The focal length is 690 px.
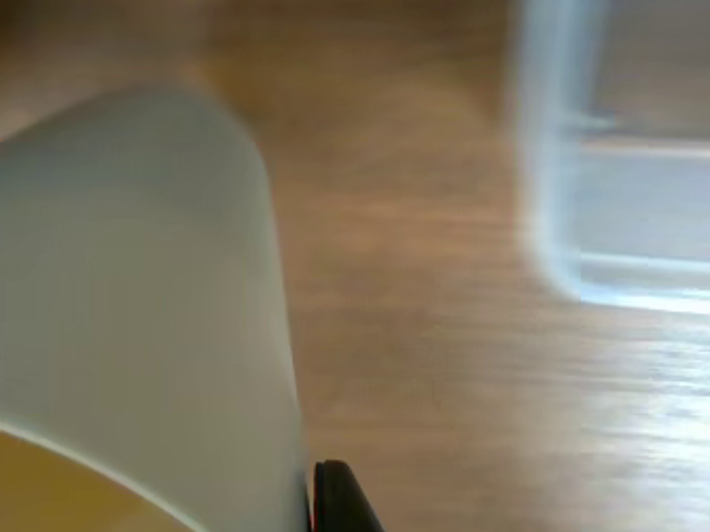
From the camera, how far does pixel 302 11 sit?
234mm

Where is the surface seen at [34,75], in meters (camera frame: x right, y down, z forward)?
(-0.118, -0.070, 0.244)

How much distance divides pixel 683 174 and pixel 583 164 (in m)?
0.036

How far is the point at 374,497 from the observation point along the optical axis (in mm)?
329

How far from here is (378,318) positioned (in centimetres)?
28.6

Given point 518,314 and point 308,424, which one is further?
point 308,424

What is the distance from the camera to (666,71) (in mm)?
242

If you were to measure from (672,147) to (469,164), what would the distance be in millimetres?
72

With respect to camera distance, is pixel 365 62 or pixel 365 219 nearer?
pixel 365 62

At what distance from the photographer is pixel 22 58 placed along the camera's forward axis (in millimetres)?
242

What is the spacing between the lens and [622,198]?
0.262 metres

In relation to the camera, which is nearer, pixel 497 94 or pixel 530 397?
pixel 497 94

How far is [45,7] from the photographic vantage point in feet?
0.769

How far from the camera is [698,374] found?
0.295 meters

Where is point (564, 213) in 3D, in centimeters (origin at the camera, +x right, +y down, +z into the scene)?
(7.9, -2.0, 26.5)

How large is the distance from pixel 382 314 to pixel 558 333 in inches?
2.85

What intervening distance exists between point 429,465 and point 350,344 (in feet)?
0.242
